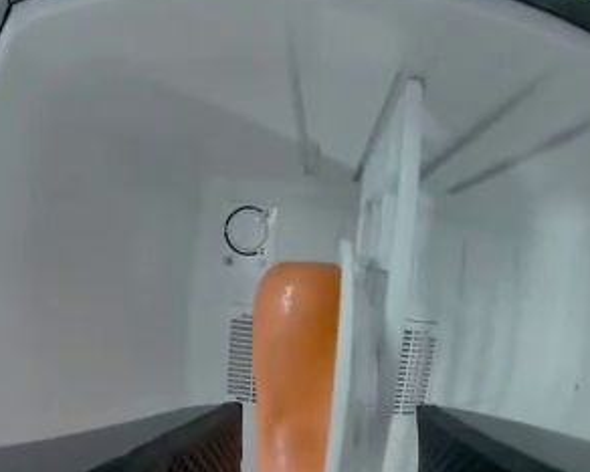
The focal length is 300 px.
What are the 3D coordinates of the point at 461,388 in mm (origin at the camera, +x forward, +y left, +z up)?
(267, -172, -157)

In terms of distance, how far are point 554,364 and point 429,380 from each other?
0.150 meters

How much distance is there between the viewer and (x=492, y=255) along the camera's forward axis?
27.6cm

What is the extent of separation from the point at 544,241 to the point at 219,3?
1.176ft

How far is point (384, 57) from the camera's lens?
0.114m

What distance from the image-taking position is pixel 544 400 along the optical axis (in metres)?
0.246

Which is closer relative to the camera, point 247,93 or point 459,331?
point 247,93

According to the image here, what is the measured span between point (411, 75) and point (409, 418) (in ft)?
1.001

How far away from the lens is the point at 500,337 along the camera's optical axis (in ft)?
0.877

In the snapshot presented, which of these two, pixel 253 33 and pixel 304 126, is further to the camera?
pixel 304 126

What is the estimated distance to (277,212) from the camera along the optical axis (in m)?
0.293

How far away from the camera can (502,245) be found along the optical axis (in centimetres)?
27.7

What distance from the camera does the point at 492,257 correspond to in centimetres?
27.6

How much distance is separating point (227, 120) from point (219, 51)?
0.200 ft

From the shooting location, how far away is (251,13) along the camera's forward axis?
100 mm

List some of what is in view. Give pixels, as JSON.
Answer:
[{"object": "clear plate", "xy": [382, 354]}]

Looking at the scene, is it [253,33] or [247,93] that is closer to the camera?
[253,33]

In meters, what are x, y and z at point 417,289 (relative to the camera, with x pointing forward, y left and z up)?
(0.281, -0.119, -0.052)
